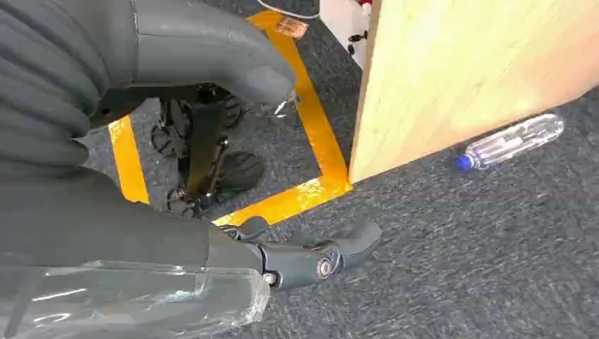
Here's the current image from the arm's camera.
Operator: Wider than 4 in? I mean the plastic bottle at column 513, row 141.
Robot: No
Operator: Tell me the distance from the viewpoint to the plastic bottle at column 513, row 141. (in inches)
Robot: About 26.9 in
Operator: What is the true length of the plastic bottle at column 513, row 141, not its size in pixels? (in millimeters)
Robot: About 269 mm
